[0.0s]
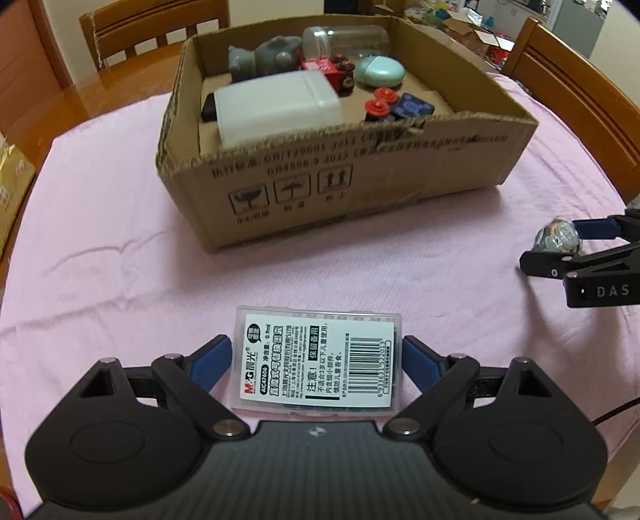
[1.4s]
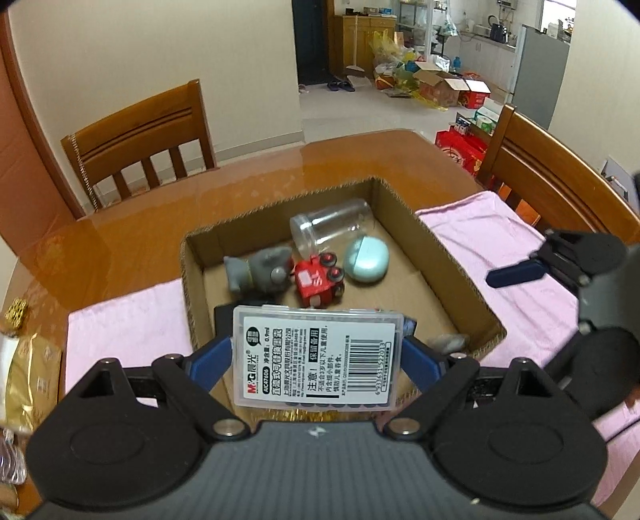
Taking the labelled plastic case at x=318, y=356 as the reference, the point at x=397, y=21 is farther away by 264.9 cm.
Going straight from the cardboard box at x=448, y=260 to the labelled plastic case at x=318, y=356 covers 19.1 cm.
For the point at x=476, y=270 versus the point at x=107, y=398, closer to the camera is the point at x=107, y=398.
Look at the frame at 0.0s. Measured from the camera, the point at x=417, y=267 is 18.4 cm away.
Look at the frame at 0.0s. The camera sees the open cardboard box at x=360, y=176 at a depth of 16.2 cm.
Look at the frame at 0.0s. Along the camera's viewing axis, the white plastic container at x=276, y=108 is 17.0 cm out.
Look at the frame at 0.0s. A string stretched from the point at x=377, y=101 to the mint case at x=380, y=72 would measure 8.5 cm.
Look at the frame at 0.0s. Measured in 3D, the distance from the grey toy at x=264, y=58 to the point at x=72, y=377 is 30.0 cm.
